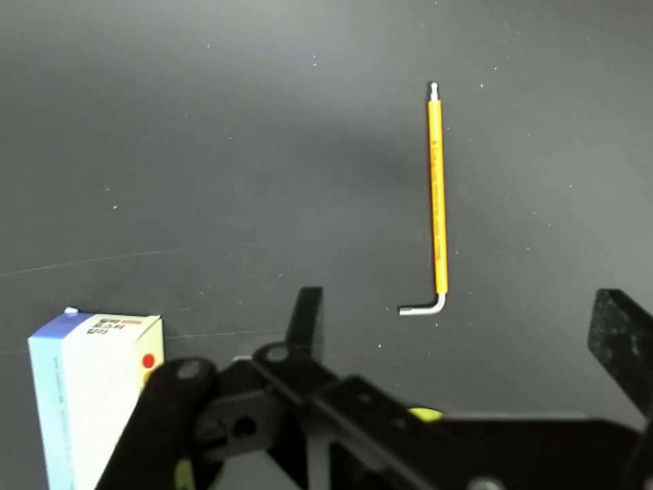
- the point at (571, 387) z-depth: 37.0 centimeters
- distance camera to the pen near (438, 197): 33.8 centimeters
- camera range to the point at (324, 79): 32.7 centimeters
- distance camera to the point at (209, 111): 34.2 centimeters
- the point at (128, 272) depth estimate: 38.4 centimeters
